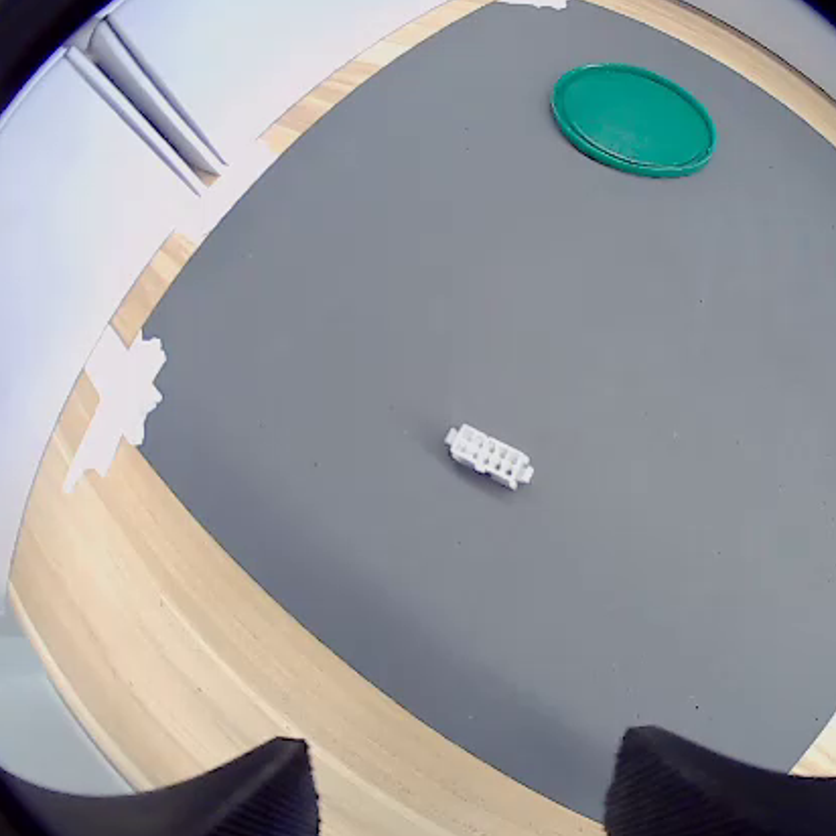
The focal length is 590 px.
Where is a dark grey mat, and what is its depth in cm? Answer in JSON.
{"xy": [656, 388], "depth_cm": 20.4}
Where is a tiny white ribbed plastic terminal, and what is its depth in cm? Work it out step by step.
Position in the image: (490, 455)
Opposite edges: (448, 436), (531, 478)
Size in the image = √((531 - 448)² + (478 - 436)²) = 93 px
True size ≈ 3.1 cm
Distance from the camera = focal length · true size / size in the image = 590 · 3.1 / 93 = 19.7 cm
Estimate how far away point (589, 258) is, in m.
0.21
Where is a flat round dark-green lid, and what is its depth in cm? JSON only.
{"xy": [632, 118], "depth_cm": 21.8}
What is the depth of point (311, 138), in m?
0.24
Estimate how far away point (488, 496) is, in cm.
20.7
